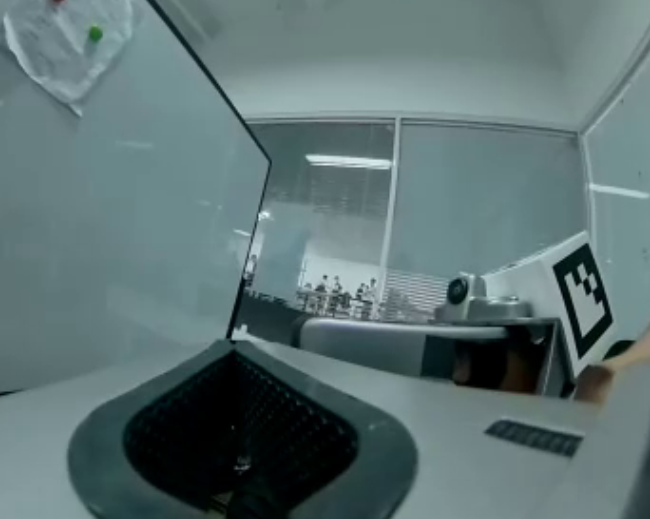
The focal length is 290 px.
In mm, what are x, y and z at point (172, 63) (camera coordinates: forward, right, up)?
(514, -343, 471)

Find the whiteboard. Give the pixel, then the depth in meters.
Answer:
(78, 225), 0.396 meters

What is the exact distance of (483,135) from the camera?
1766mm

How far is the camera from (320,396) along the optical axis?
75mm

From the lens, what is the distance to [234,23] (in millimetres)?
2264

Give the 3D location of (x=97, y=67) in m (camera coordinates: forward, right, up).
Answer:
(0.330, -0.392, 0.344)

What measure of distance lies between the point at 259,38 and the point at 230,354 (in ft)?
9.756

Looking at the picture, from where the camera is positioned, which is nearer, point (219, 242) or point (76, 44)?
point (76, 44)

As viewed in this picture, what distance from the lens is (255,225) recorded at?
1.255 metres

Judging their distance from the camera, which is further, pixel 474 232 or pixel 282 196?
pixel 282 196

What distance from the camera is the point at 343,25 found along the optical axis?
1999 mm

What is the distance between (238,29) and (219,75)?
615 millimetres

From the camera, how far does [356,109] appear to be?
193.0 cm

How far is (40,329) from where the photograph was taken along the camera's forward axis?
1.169 ft

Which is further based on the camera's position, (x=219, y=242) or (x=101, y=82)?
(x=219, y=242)

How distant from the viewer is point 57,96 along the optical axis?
276 mm

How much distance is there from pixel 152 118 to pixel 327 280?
1.501m

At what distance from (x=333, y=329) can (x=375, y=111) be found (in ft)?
6.808
